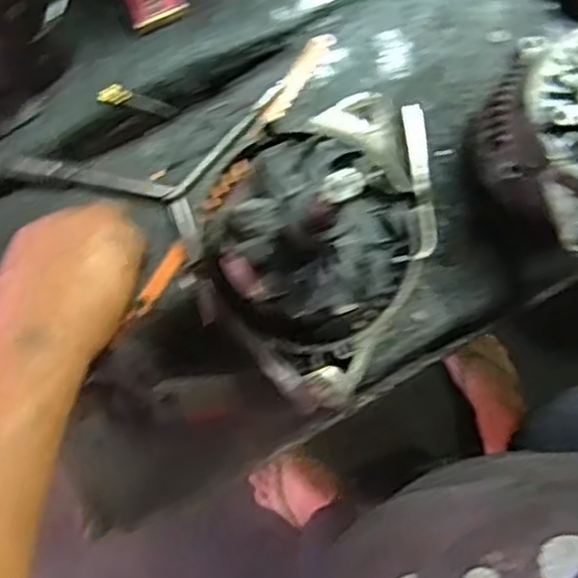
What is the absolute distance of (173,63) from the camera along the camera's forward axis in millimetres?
632

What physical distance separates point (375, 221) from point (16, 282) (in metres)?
0.234

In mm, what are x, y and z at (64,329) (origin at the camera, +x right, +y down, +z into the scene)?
(-138, 24, 463)

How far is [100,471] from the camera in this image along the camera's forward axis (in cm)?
58.7

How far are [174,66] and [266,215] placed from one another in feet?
0.886

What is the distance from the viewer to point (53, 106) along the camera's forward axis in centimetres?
60.8

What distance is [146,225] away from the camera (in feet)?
2.022

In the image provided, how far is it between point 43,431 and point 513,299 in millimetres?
411

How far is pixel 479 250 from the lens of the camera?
64.2cm

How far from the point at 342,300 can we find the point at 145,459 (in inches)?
10.15

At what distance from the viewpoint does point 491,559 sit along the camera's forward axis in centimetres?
36.3

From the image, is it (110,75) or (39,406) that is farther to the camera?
(110,75)

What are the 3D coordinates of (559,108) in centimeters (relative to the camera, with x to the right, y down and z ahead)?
(17.8, -12.1, 51.7)

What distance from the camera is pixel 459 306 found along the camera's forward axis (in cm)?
63.8

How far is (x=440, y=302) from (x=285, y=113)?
19.9 cm

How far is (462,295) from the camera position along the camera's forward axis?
63.9 cm

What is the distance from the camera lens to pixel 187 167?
2.017ft

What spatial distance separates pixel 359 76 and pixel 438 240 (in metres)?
0.153

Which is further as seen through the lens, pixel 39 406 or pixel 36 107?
pixel 36 107

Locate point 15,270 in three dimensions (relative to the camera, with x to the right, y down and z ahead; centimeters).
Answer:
(-18.0, -1.3, 49.2)
